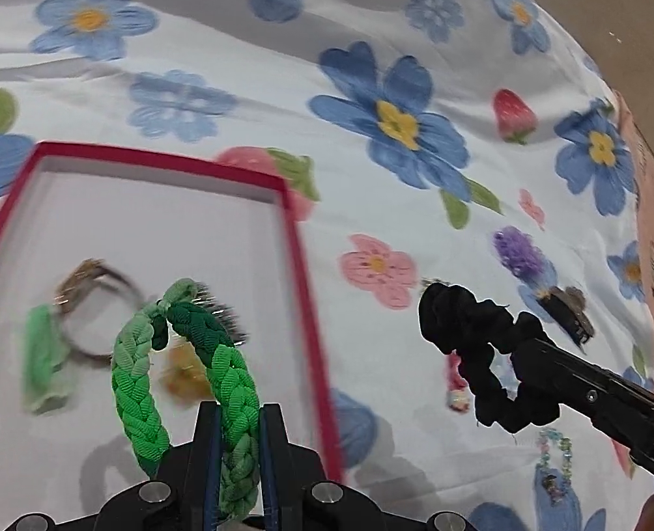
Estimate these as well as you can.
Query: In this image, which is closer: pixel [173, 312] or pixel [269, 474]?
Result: Pixel [269, 474]
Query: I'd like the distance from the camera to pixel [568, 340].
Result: 44.7cm
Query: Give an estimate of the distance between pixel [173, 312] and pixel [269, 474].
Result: 6.6cm
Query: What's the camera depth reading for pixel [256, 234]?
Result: 31.8cm
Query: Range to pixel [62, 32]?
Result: 32.1cm
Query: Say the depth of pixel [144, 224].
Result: 27.2cm
